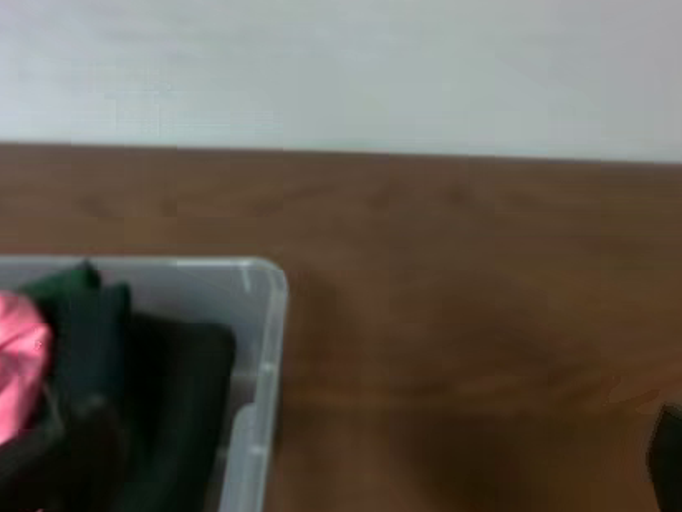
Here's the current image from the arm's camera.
Relative to the camera, point (492, 420) sits at a depth of 17.1 in.
Out of point (419, 438) and point (168, 83), the one further from the camera is point (168, 83).
Looking through the camera, point (497, 458) is about 16.3 in away.
The Euclidean distance from the white wall located at (355, 35) to point (292, 90) measures 3.9 in.
The Euclidean distance from point (492, 420) to point (168, 83) measures 19.5 in.
Measured in 3D, the distance from point (146, 101) to point (497, 458) is 21.0 in.
Relative to the camera, the white wall located at (355, 35) sits at a depth of 22.4 in.
The depth of point (292, 90) is 24.4 in.
